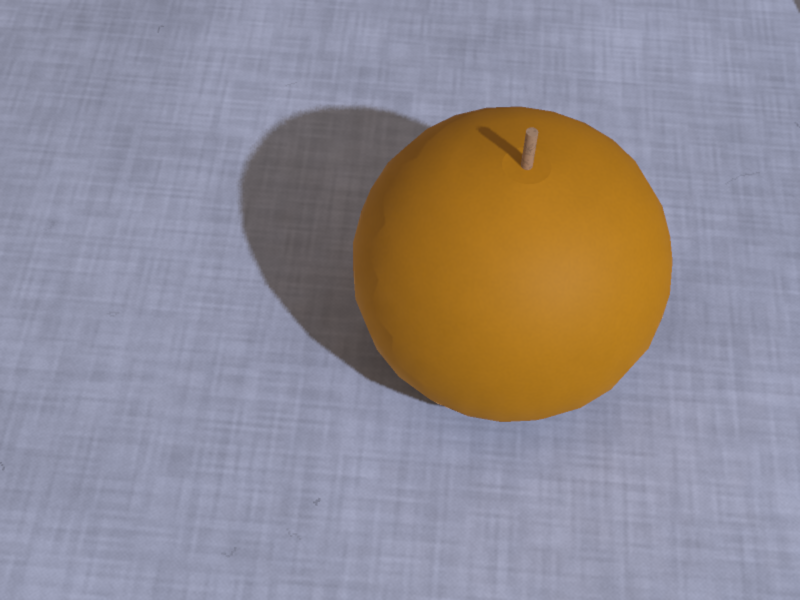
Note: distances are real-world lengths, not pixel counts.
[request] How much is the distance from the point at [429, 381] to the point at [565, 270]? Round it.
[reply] 4 centimeters
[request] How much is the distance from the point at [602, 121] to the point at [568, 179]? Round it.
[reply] 11 centimeters
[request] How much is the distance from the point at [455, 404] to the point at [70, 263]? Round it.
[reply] 11 centimeters
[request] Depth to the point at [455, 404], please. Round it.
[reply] 30 centimeters
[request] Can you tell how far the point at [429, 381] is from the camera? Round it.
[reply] 30 centimeters
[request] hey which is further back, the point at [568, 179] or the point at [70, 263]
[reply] the point at [70, 263]
